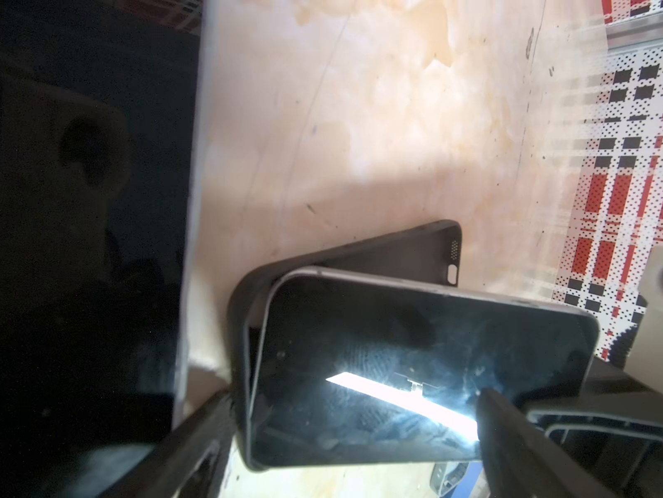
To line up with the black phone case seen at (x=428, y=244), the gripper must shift right.
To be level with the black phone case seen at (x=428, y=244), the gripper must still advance 0.081 m.
